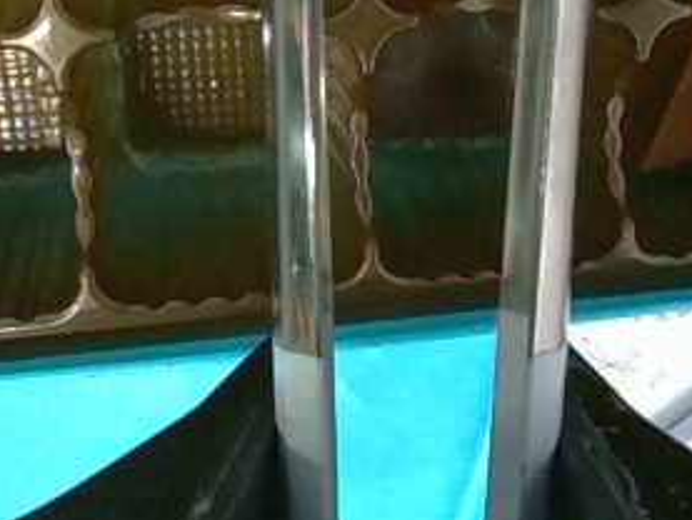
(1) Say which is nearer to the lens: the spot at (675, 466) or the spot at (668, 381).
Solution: the spot at (675, 466)
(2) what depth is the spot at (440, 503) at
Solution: 279 millimetres
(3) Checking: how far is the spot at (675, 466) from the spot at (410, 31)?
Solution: 101 millimetres
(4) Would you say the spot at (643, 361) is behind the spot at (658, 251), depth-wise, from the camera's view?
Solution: yep
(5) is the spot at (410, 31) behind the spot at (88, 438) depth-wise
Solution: nope
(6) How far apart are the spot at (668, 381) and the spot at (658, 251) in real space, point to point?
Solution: 107 millimetres
